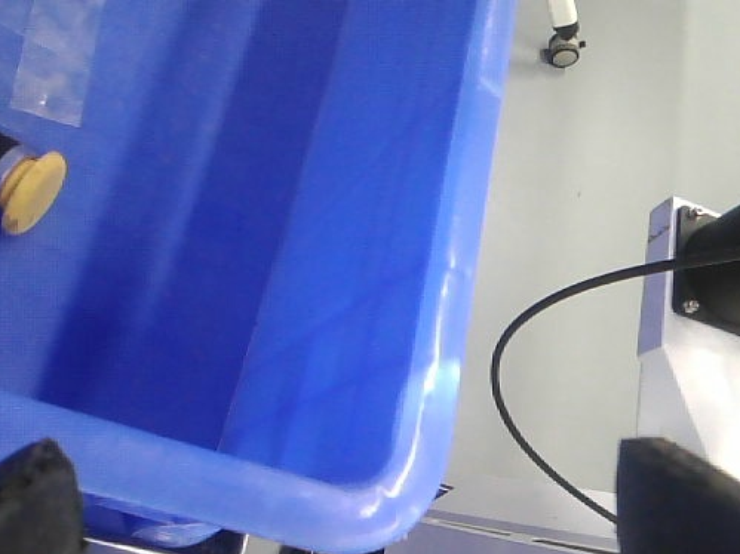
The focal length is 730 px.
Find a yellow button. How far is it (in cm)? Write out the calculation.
Position in the image: (28, 191)
Edge pixels: (4, 228), (55, 152)
Apparent span = √((55 - 4)² + (228 - 152)²) = 92 px
Real span ≈ 3.6 cm
Depth = focal length · real span / apparent span = 730 · 3.6 / 92 = 28.6 cm
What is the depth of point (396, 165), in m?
0.254
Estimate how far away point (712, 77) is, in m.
1.661
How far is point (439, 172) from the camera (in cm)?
21.9
